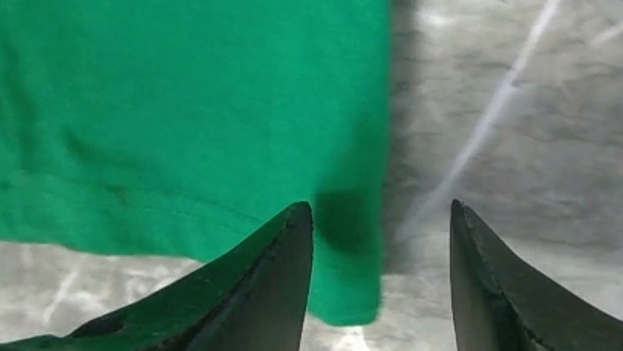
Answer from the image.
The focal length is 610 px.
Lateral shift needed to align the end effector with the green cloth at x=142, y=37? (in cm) Left: 6.2 centimeters
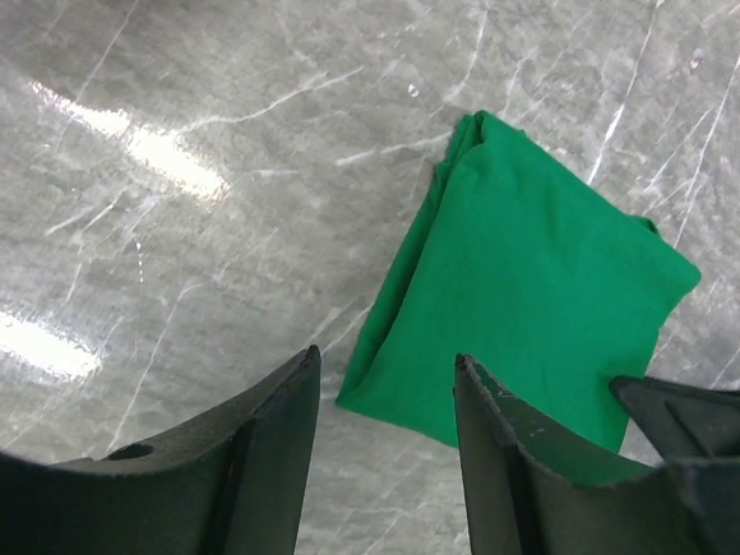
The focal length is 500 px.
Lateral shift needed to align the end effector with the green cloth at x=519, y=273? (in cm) Right: 8.0 centimeters
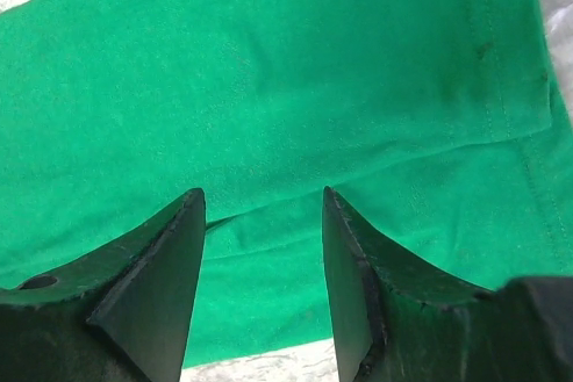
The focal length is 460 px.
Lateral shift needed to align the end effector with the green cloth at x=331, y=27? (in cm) Right: 2.5 centimeters
